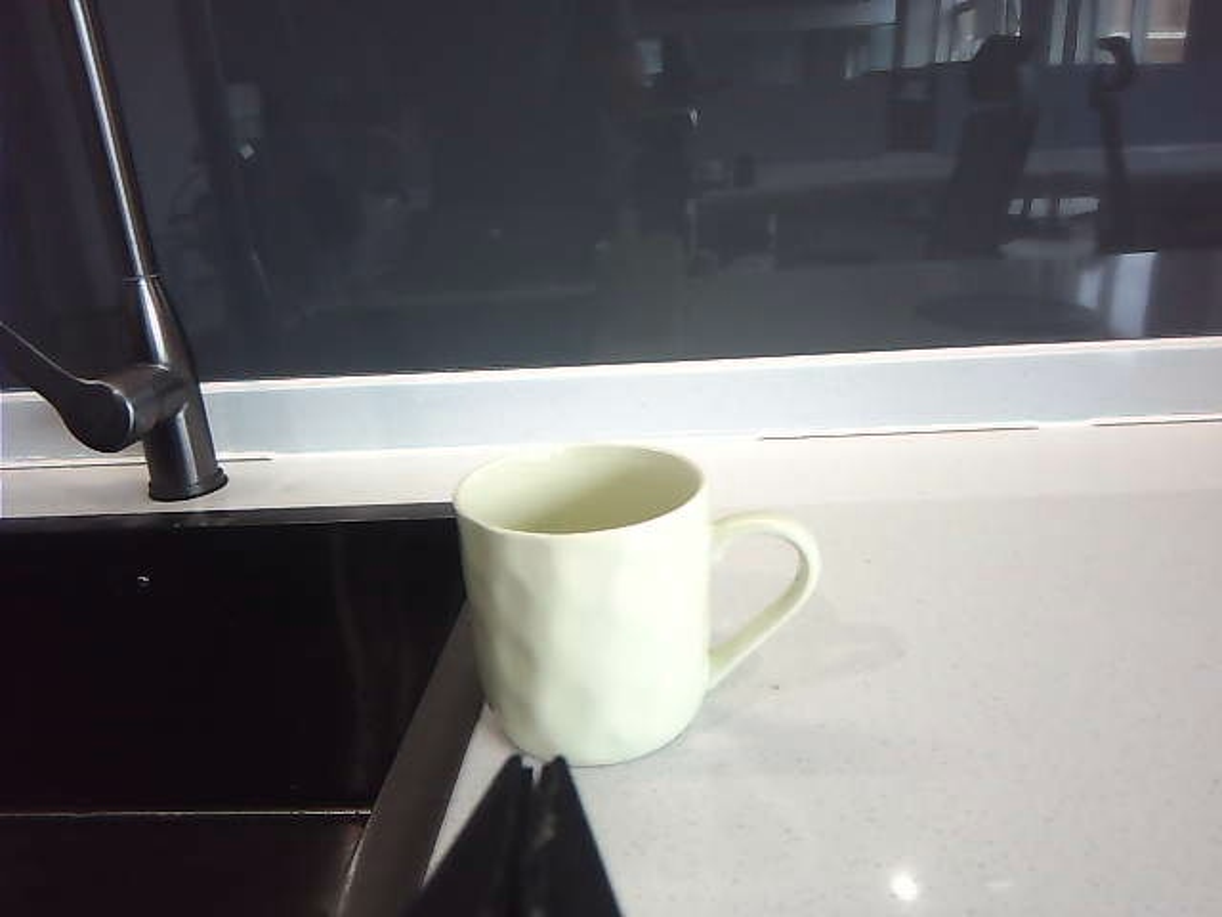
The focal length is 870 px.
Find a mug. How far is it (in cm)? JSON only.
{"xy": [592, 543], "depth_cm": 25.5}
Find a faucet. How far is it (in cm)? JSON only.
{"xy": [149, 402], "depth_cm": 52.0}
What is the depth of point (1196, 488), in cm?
50.5
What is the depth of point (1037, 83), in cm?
55.6
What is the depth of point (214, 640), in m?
0.43
